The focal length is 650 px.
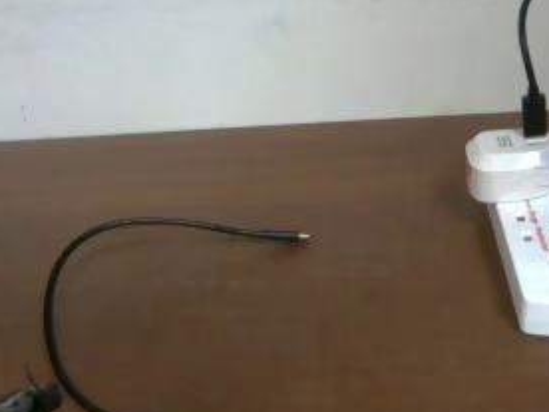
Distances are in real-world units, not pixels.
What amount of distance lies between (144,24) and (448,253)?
357mm

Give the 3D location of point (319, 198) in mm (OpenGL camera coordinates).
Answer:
(36, 6, -500)

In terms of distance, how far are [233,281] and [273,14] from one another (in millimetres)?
271

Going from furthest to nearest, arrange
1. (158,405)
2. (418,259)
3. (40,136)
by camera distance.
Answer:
(40,136)
(418,259)
(158,405)

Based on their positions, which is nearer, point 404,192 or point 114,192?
point 404,192

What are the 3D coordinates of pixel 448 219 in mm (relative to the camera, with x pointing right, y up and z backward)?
(123, -10, -445)

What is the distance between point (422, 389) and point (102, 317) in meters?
0.20

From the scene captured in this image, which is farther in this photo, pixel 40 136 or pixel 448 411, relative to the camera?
pixel 40 136

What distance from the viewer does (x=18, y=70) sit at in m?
0.65

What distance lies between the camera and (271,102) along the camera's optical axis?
0.62 meters

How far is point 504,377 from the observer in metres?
0.32

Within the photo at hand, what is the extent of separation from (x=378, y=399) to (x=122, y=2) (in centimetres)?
43.4

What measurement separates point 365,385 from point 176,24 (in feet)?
1.30

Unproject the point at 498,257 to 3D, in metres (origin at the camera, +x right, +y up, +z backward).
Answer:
(0.144, -0.033, -0.400)

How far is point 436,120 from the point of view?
59.3 centimetres

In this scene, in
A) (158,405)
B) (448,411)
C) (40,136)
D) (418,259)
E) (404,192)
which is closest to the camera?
(448,411)

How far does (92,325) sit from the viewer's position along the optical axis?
0.41m

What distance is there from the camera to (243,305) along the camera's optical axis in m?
0.40

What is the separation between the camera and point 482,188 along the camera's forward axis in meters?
0.43

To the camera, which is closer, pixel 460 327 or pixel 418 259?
pixel 460 327

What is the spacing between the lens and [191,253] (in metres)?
0.46

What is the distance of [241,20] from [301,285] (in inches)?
11.19

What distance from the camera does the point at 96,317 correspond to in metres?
0.41
